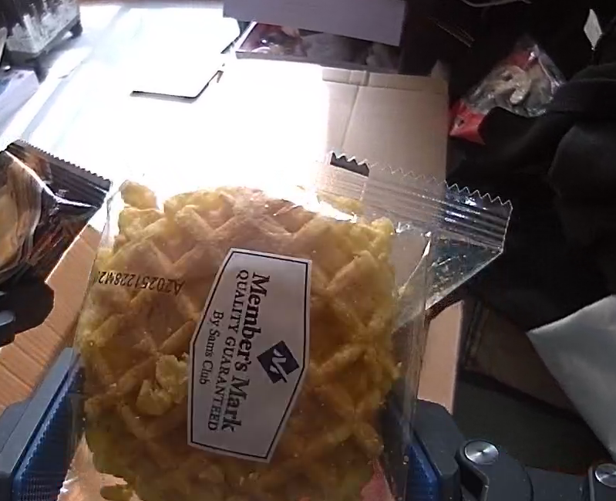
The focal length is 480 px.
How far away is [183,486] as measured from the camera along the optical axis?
0.292 ft

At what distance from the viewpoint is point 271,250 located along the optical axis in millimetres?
98

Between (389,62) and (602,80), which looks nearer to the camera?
(602,80)

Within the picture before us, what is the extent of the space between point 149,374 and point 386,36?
515 millimetres

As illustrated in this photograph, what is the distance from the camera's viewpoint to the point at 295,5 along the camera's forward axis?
52.0cm

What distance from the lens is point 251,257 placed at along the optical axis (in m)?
0.09

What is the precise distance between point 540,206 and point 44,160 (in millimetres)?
304

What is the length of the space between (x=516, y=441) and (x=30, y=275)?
0.36 m

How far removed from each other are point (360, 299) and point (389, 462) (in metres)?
0.04

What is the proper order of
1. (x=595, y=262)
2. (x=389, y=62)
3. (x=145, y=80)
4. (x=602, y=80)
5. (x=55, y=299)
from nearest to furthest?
1. (x=602, y=80)
2. (x=595, y=262)
3. (x=55, y=299)
4. (x=389, y=62)
5. (x=145, y=80)

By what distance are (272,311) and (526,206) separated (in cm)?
28.6

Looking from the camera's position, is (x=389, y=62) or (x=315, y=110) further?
(x=389, y=62)

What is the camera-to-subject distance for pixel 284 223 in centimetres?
10.1

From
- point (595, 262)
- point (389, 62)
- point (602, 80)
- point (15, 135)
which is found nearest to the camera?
point (602, 80)

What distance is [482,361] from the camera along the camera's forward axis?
36.0cm

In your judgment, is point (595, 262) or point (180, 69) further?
point (180, 69)

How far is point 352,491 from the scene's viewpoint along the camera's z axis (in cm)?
9.2

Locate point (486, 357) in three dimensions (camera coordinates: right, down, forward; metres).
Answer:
(0.146, 0.085, 0.357)

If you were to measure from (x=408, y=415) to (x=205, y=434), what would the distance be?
41 mm

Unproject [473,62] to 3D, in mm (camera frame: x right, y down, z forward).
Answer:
(183, -194, 459)

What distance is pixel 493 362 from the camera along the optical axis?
35.5cm

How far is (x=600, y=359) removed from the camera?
0.827 feet

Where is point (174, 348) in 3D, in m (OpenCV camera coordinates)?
(-0.027, 0.020, 0.094)
